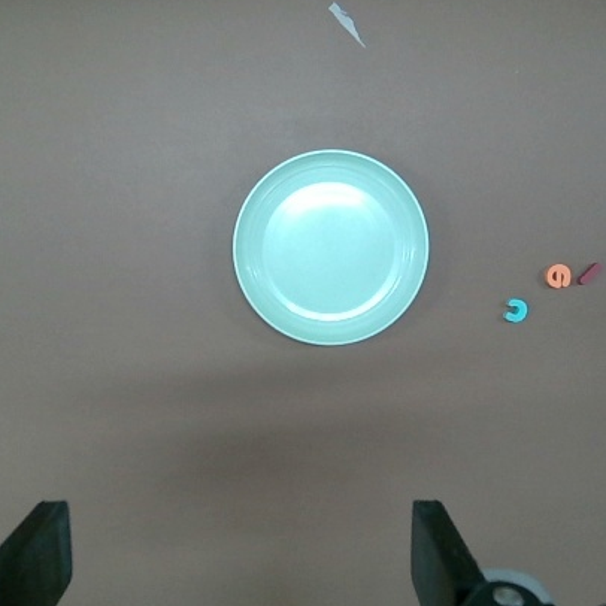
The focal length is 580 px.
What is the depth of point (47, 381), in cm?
62.1
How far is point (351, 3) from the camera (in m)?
0.583
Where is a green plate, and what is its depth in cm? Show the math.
Pixel: (329, 250)
Opposite edges: (233, 247), (427, 247)
Size in pixels = 427 − 233 = 194 px
Physical size ≈ 19.6 cm
Distance = focal length × physical size / size in pixels = 580 × 19.6 / 194 = 58.6 cm
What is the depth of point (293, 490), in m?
0.635
